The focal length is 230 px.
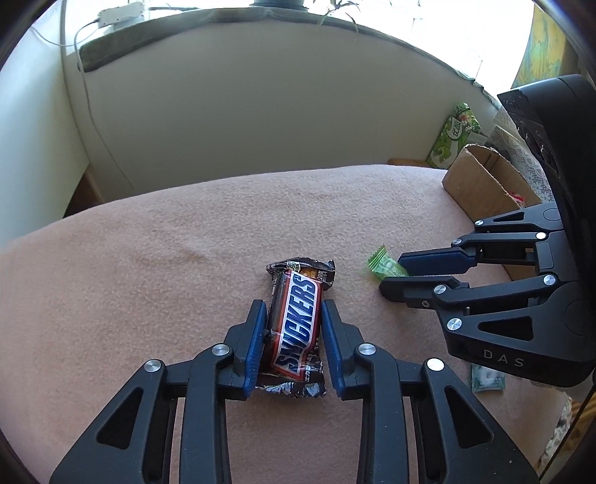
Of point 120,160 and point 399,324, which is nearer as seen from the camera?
point 399,324

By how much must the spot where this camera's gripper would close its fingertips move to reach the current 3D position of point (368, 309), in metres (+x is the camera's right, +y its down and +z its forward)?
(0.048, 0.005, 0.006)

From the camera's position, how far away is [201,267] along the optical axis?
0.138 meters

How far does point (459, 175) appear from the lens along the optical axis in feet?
0.666

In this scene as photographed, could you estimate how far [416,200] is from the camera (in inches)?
8.17

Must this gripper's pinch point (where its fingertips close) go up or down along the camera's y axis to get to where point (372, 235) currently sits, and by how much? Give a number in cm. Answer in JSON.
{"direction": "up", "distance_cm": 4.4}

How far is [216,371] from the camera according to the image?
0.066m

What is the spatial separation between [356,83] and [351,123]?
13.2cm

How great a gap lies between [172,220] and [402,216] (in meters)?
0.194

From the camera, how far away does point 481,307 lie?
7.1 centimetres

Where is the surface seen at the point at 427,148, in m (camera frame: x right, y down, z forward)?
(0.550, -0.405, 0.761)

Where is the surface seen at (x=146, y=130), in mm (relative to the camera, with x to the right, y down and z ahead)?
(-351, -278, 409)

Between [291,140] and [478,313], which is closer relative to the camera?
[478,313]

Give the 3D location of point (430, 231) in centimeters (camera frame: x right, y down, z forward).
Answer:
(12.7, -1.5, 18.5)

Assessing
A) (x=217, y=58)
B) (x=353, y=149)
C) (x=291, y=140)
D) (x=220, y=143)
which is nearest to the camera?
(x=217, y=58)

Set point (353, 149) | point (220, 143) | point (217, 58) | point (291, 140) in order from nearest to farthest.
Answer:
point (217, 58) → point (220, 143) → point (291, 140) → point (353, 149)

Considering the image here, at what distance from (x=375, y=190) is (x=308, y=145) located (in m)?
0.476

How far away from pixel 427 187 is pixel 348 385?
23.9cm

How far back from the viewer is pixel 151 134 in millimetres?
423

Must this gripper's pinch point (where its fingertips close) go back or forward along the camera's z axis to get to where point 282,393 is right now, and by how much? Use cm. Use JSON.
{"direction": "back", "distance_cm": 4.4}

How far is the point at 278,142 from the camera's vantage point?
57.6 cm

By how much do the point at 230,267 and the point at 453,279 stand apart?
0.130 m

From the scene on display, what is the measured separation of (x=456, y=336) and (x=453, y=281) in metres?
0.040

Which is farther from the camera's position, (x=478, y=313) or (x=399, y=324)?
(x=399, y=324)

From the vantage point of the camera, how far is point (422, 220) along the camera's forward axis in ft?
0.629

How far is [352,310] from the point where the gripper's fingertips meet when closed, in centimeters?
3.7

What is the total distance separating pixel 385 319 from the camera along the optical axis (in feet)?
0.440
